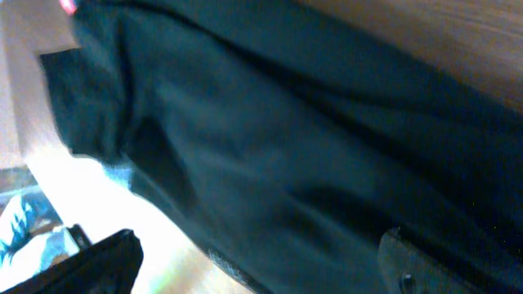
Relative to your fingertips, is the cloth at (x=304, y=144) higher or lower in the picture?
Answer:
higher
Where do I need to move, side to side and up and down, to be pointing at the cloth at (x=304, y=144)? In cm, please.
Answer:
right 2.5 cm, up 1.1 cm
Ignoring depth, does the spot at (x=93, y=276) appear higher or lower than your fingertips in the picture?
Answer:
lower
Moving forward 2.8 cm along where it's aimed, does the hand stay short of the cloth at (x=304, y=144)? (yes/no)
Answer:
yes
